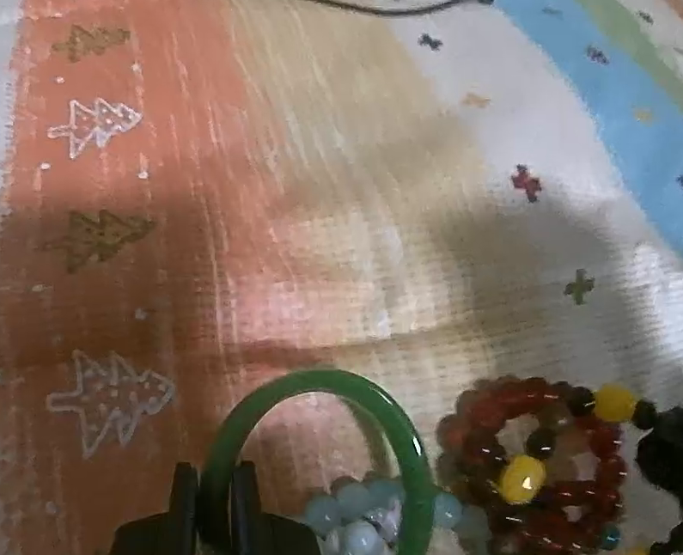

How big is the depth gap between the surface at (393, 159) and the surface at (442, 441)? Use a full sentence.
The depth of the surface at (393, 159) minus the depth of the surface at (442, 441) comes out to 6 cm.
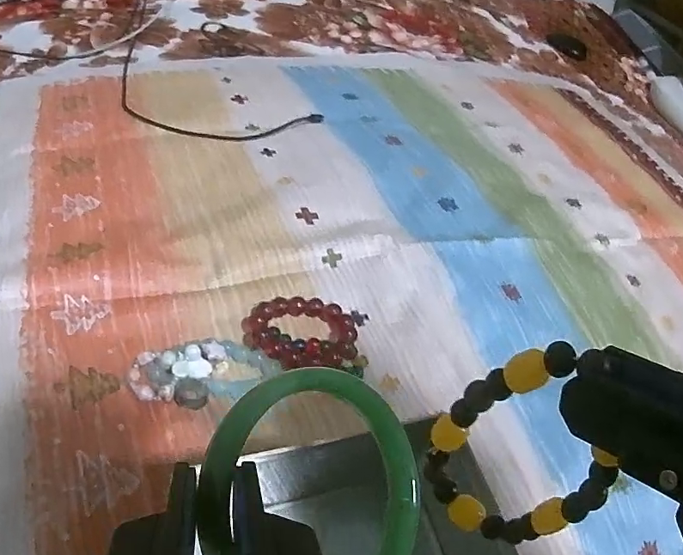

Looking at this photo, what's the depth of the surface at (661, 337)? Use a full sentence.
From the lens, the surface at (661, 337) is about 44 cm away.
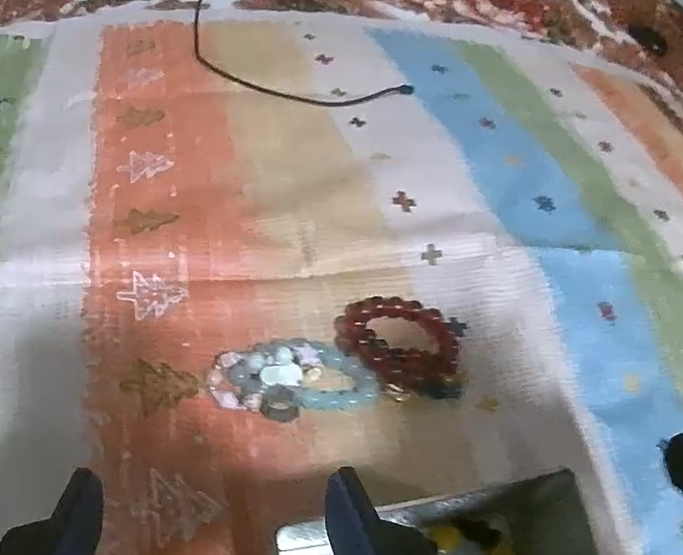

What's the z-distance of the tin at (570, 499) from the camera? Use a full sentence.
The depth of the tin at (570, 499) is 21 cm.
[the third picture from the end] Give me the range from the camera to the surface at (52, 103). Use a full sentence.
Measured from the camera, the surface at (52, 103) is 21 cm away.
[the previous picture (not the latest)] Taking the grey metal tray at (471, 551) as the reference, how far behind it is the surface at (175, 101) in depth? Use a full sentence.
The depth of the surface at (175, 101) exceeds that of the grey metal tray at (471, 551) by 37 cm.
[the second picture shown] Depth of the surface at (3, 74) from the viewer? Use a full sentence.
As far as I can tell, the surface at (3, 74) is 59 cm from the camera.
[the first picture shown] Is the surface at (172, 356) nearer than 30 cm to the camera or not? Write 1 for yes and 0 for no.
1
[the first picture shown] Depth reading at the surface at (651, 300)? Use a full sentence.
The z-distance from the camera to the surface at (651, 300) is 22 cm.
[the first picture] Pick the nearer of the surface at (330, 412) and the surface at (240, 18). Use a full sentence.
In the comparison between the surface at (330, 412) and the surface at (240, 18), the closer to the camera is the surface at (330, 412).
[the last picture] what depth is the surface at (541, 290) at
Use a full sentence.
The z-distance from the camera to the surface at (541, 290) is 37 cm.
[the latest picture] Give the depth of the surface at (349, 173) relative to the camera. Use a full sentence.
The surface at (349, 173) has a depth from the camera of 41 cm.
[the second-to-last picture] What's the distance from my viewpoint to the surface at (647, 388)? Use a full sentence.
The surface at (647, 388) has a depth from the camera of 12 cm.
